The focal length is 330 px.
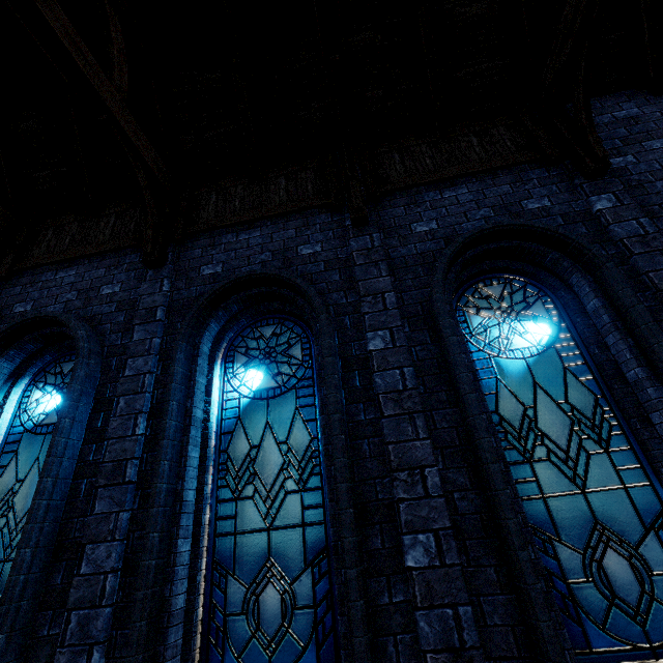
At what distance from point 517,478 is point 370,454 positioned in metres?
1.44

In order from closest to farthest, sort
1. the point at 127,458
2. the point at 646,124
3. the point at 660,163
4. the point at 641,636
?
the point at 641,636
the point at 127,458
the point at 660,163
the point at 646,124

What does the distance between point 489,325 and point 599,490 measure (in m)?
1.89

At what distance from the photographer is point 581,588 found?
2744 mm

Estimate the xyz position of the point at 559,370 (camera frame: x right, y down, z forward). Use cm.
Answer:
(249, 42, 361)

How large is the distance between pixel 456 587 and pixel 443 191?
4.52 m

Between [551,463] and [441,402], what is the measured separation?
1192 millimetres

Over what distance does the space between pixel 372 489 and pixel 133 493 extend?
240cm

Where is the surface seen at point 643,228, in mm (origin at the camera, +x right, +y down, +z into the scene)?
(3544, -1170, 3762)

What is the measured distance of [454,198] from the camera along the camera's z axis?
15.0 ft

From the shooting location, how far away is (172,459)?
329 cm

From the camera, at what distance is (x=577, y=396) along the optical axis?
3.46 metres

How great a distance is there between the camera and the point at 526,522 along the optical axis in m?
2.65

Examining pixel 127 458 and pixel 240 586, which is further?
pixel 127 458

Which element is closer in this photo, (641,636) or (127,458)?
(641,636)

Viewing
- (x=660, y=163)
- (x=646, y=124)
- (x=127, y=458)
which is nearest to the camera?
(x=127, y=458)

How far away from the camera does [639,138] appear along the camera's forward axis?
14.9ft

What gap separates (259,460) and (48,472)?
209 cm

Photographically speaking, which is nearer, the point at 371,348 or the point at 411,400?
the point at 411,400

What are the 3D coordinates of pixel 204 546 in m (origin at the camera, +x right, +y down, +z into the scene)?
(-1.28, 2.16, 3.33)

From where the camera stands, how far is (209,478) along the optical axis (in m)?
3.65

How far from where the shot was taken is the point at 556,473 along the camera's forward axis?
3.16m

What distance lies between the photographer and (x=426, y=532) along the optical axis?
273 centimetres
